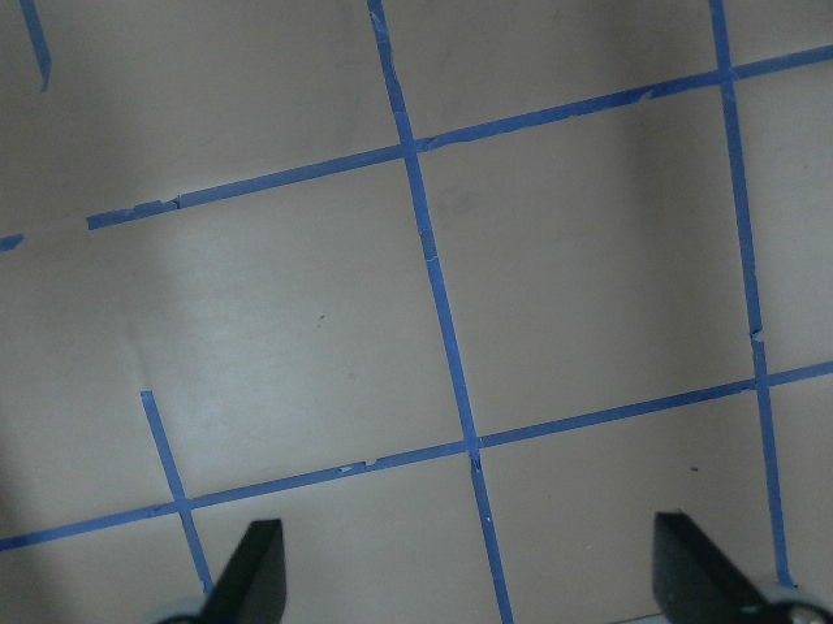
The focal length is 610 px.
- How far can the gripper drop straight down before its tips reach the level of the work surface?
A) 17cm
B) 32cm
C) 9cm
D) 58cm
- B
